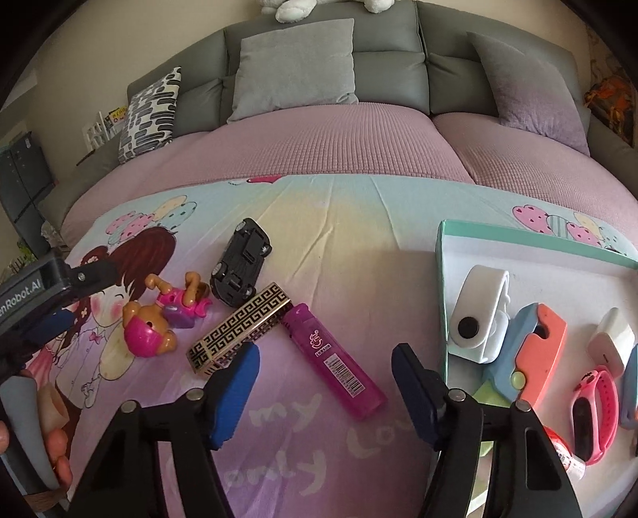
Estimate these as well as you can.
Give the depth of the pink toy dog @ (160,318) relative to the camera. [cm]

Estimated at 14.9 cm.

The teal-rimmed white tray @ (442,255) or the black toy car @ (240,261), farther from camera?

That would be the black toy car.

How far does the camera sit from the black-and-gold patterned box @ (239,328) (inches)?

Around 5.8 in.

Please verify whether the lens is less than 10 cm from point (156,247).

no

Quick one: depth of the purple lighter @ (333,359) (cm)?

13.1 cm or so.

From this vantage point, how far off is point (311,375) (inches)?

Approximately 5.4 in.

